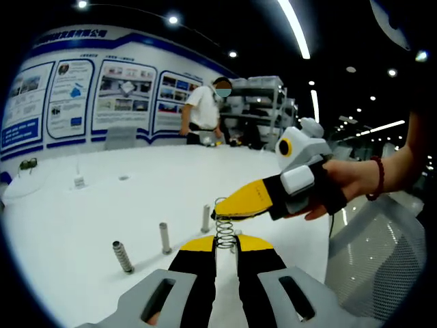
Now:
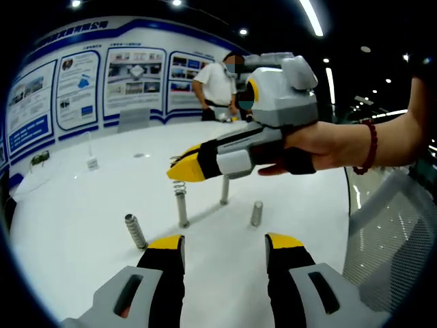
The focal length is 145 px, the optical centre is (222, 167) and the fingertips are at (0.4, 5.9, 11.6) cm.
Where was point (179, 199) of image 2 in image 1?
[162, 229]
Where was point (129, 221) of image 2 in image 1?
[116, 248]
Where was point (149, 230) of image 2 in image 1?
[134, 257]
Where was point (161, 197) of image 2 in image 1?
[145, 224]
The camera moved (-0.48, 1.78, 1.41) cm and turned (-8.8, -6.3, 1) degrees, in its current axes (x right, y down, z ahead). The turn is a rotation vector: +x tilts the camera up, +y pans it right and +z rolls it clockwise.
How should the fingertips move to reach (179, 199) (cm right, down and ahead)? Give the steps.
Same point in image 1: (162, 229)
Lens distortion: too large to triangulate
Estimated depth ≈ 18.1 cm
Right of the camera ≈ -5.5 cm
Down from the camera ≈ 4.2 cm
From the fingertips = (right, down, depth) - fingertips = (-5.5, 4.2, 18.1) - (0.4, 5.9, 11.6) = (-5.9, -1.7, 6.5) cm
Would the fingertips close on that exact spot? no
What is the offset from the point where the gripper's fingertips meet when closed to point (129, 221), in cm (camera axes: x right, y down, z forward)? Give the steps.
Same point in image 1: (116, 248)
Lens distortion: too large to triangulate
Estimated depth ≈ 12.9 cm
Right of the camera ≈ -10.3 cm
Down from the camera ≈ 6.0 cm
From the fingertips = (right, down, depth) - fingertips = (-10.3, 6.0, 12.9) - (0.4, 5.9, 11.6) = (-10.7, 0.1, 1.3) cm
Would the fingertips close on that exact spot? no
